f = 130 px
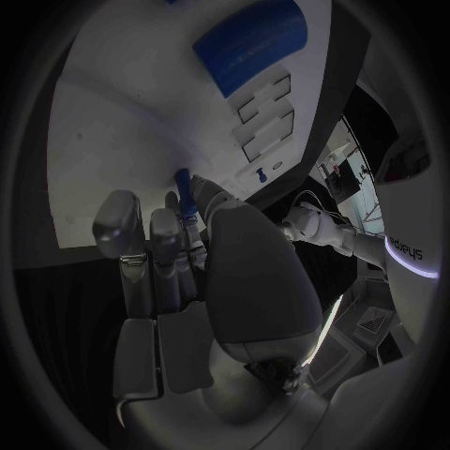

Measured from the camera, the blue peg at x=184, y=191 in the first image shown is 0.120 m away.
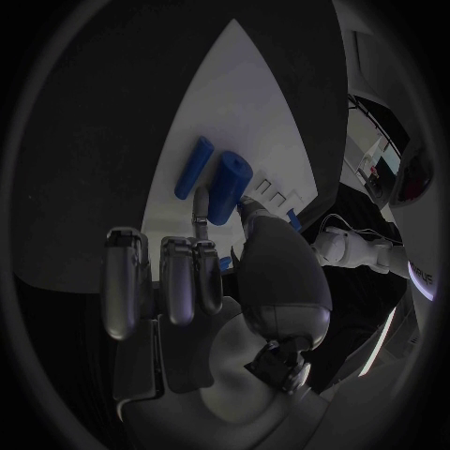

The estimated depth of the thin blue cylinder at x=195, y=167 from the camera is 0.093 m.
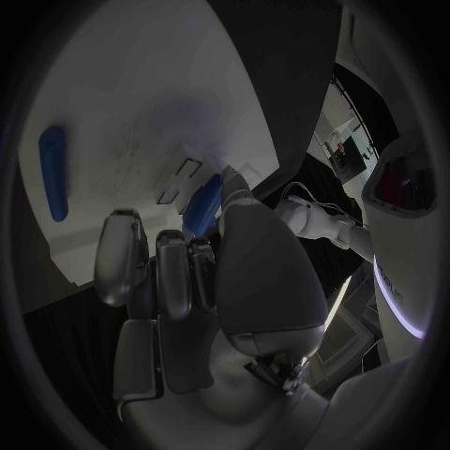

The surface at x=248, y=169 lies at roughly 0.212 m from the camera.
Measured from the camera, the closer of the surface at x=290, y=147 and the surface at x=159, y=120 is the surface at x=159, y=120.
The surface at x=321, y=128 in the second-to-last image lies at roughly 0.125 m from the camera.
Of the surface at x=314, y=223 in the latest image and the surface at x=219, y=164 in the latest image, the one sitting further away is the surface at x=314, y=223 in the latest image.
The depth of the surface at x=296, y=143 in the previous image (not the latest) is 0.130 m.
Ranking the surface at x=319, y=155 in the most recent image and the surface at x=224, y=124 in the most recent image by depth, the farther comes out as the surface at x=319, y=155 in the most recent image.
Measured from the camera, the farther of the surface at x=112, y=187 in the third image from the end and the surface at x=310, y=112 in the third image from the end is the surface at x=310, y=112 in the third image from the end.
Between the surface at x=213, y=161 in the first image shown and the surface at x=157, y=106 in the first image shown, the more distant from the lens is the surface at x=213, y=161 in the first image shown.
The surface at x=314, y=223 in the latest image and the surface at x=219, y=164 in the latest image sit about 0.420 m from each other.
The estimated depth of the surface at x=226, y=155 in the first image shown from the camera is 0.152 m.
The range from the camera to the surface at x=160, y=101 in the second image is 0.065 m.
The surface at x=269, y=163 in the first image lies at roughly 0.213 m from the camera.
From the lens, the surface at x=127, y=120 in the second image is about 0.063 m away.
